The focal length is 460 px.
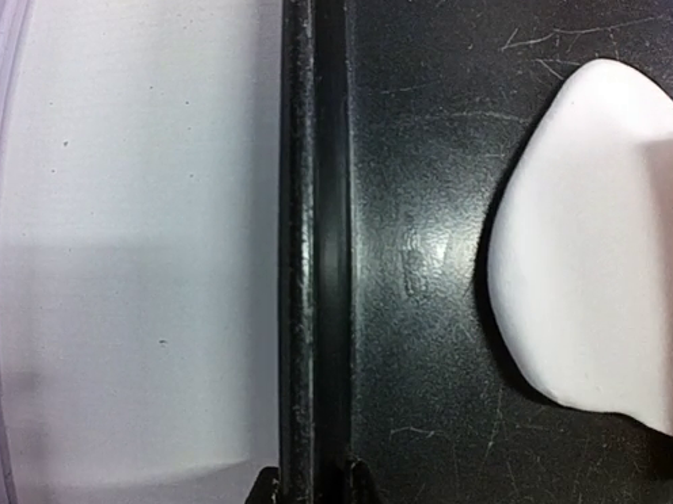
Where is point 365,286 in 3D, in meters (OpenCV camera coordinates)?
(0.006, 0.008, 0.102)

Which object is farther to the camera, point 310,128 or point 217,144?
point 217,144

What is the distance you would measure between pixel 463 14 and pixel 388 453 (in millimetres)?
114

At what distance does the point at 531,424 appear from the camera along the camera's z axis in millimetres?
102

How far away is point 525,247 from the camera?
3.99 inches

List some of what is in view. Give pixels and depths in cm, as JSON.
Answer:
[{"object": "black tray", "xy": [432, 107], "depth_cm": 10.8}, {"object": "dough", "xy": [581, 243], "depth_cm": 10.2}]

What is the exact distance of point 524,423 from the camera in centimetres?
10.2

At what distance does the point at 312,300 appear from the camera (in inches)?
3.19

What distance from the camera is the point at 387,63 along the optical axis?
0.11m

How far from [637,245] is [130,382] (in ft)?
0.43

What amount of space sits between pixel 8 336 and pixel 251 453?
0.230ft

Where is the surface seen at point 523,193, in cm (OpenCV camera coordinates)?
(4.4, -1.4, 10.3)

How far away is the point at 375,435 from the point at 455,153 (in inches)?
2.69

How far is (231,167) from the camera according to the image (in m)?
0.11

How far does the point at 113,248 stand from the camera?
0.337ft

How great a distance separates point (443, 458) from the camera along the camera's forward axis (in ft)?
0.33
